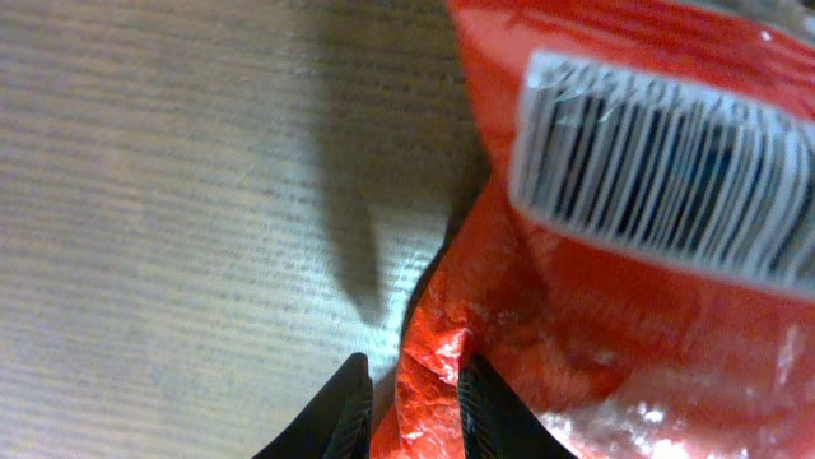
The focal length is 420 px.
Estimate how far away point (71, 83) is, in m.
0.091
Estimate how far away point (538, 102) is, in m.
0.079
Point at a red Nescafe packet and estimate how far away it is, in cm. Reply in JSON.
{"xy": [624, 281], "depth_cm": 8.8}
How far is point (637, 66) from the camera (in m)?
0.075
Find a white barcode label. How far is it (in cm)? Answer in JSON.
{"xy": [664, 171], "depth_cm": 7.9}
